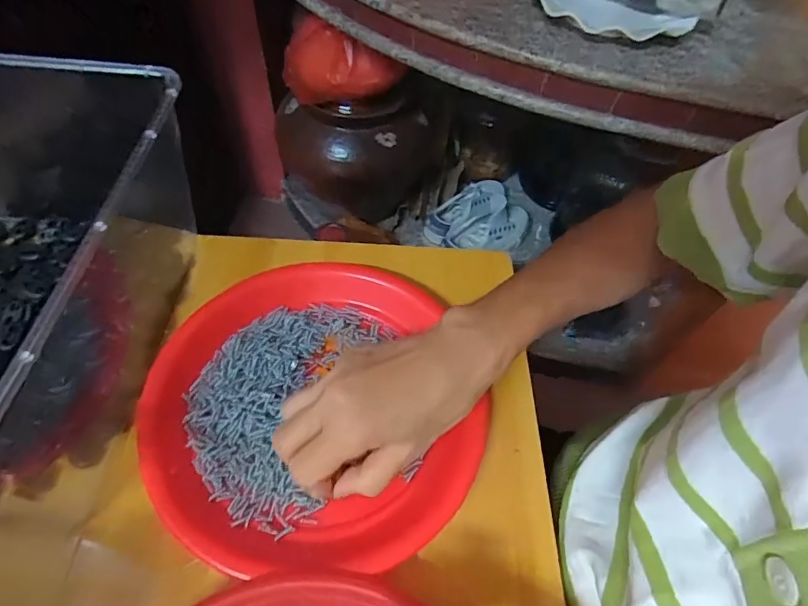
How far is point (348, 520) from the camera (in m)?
0.34
